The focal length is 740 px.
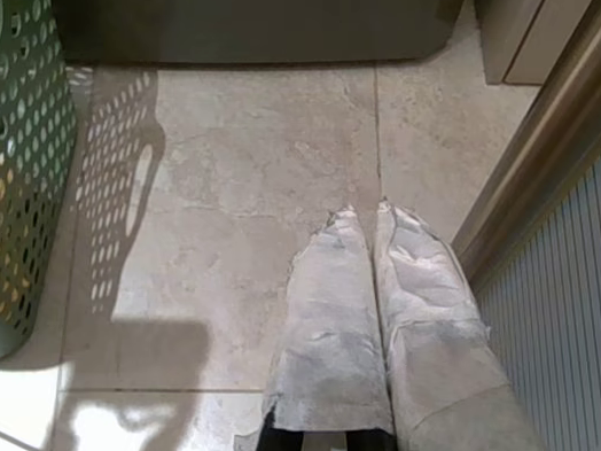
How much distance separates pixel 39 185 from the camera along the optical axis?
0.718 metres

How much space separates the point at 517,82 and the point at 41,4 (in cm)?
54.5

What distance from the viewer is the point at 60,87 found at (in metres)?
0.750

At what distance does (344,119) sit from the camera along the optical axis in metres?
0.889

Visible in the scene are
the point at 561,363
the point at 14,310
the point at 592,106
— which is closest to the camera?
the point at 592,106

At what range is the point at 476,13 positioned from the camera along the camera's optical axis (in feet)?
3.097

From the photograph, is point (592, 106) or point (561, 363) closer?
point (592, 106)

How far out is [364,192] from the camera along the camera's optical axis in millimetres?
849

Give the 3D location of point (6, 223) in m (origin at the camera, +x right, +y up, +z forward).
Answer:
(-0.248, 0.002, 0.624)

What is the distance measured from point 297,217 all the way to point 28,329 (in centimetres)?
31.0

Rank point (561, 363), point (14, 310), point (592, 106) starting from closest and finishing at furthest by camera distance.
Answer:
point (592, 106) < point (561, 363) < point (14, 310)

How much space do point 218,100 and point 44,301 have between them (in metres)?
0.308

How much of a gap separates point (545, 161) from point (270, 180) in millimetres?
604

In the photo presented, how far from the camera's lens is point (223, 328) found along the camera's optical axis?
2.571 feet

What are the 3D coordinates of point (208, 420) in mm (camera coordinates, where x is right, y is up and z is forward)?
(-95, -199, 746)

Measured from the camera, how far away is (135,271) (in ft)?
2.641

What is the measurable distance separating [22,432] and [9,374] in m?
0.062

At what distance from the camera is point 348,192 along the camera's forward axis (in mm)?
848

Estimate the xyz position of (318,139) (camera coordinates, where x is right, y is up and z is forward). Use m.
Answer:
(0.021, 0.101, 0.877)

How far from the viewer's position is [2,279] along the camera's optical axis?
0.638 metres

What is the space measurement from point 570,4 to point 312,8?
26.9cm

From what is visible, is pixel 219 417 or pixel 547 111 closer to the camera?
pixel 547 111

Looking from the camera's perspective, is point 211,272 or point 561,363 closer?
point 561,363
